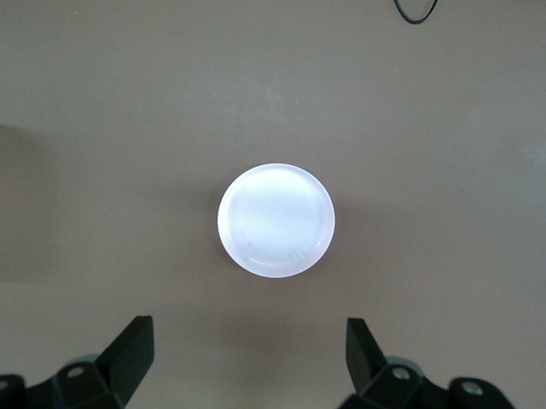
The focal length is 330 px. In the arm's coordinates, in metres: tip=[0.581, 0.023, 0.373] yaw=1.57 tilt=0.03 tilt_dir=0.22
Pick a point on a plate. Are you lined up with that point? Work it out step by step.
Plate: at (275, 212)
Going straight down, the gripper lands at: (264, 209)
Error right in the image: about 0.018 m
Error up in the image: about -0.005 m
Image right, in the arm's axes = (cos(yaw), sin(yaw)) = (cos(1.57), sin(1.57)) = (0.001, 1.000)
Image up, in the arm's axes = (-sin(yaw), cos(yaw)) = (-1.000, 0.001)
Move = error right * image right + error up * image up = 0.018 * (0.001, 1.000) + (-0.005) * (-1.000, 0.001) = (0.005, 0.018) m
Target = tip + move = (0.581, 0.023) + (0.005, 0.018) = (0.586, 0.041) m
Distance to move = sqrt(0.005^2 + 0.018^2) = 0.019 m
Lined up (within 0.02 m)? 0.019 < 0.02, so yes
